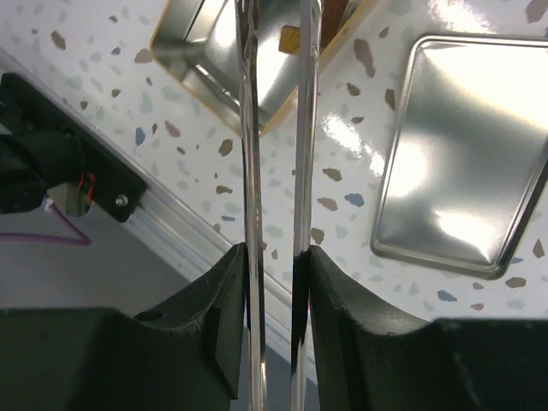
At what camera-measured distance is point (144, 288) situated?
463 millimetres

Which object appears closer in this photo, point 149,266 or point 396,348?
point 396,348

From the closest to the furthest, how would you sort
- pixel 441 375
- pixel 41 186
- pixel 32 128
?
pixel 441 375 → pixel 41 186 → pixel 32 128

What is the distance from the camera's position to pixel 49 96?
37.6cm

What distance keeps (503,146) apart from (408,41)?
0.111 metres

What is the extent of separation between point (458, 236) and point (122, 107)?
0.356m

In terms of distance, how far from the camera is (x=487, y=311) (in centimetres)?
32.5

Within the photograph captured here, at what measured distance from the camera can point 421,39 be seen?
24.6 cm

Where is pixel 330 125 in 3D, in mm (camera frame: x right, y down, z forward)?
(43, -75, 295)

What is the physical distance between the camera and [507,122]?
0.253 meters

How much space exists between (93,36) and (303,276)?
0.341 m

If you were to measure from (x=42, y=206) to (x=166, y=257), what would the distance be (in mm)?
194

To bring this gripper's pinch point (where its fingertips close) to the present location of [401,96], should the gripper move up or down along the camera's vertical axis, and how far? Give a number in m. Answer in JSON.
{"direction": "up", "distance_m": 0.109}

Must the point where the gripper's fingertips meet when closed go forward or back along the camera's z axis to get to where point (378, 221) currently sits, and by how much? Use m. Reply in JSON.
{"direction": "forward", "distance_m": 0.168}

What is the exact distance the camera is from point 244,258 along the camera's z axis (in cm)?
12.3

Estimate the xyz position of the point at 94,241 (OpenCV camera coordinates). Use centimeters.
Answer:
(-25.2, 4.1, 45.3)

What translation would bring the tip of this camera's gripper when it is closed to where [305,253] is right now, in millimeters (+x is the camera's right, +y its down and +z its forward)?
(11, -2, -19)

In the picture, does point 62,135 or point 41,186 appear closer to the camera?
point 41,186

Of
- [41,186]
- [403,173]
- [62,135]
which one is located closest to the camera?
[403,173]

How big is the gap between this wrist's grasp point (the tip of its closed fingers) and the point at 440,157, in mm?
196

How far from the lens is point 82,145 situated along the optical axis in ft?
1.224

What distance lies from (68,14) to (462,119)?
37.5cm

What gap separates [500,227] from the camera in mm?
287

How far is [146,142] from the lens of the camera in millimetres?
362

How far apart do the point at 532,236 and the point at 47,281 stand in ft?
2.098

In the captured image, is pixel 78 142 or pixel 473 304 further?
pixel 78 142

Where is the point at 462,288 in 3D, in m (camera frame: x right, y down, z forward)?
(0.176, 0.076, 0.323)
